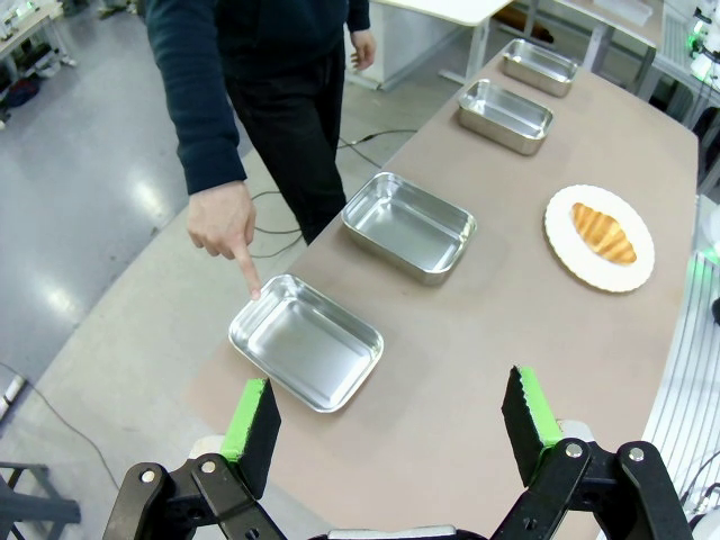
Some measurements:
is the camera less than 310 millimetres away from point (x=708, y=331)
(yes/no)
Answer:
No.
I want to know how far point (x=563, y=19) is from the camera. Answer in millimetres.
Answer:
2572
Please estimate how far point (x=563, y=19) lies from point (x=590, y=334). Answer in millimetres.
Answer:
3242
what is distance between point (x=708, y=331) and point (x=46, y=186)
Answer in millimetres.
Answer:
3164
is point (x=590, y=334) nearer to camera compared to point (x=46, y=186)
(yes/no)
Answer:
Yes.
